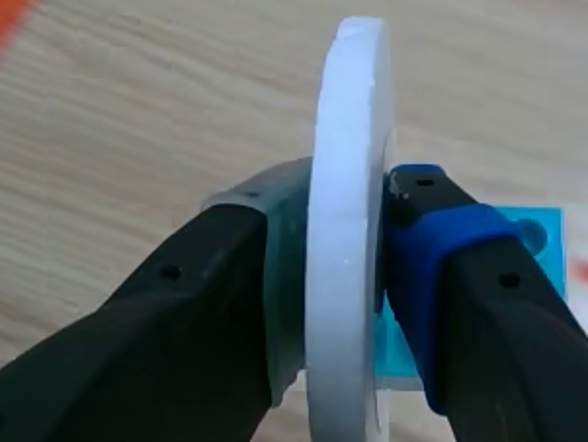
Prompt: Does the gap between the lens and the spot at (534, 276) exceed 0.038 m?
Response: Yep

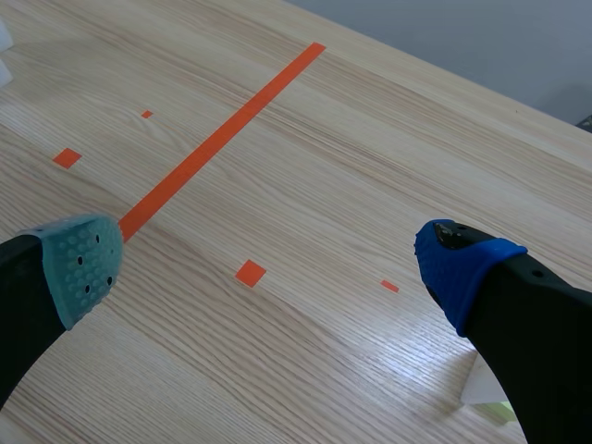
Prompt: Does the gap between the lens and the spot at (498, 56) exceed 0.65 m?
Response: Yep

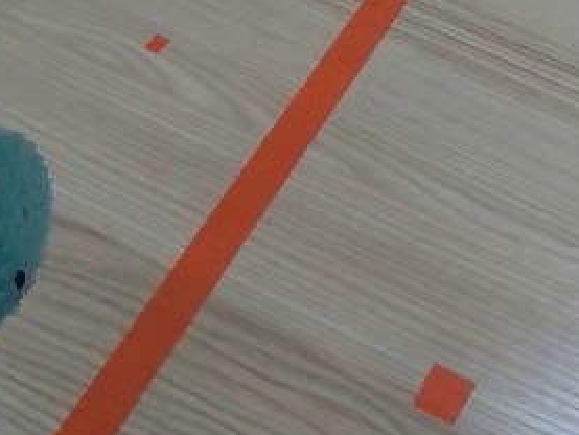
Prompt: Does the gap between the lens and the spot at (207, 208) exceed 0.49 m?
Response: Nope

